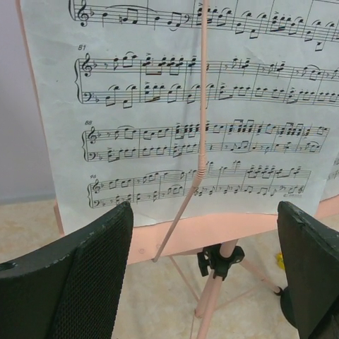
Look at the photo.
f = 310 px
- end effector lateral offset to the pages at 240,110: Right by 2.3cm.
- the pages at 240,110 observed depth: 20.3cm.
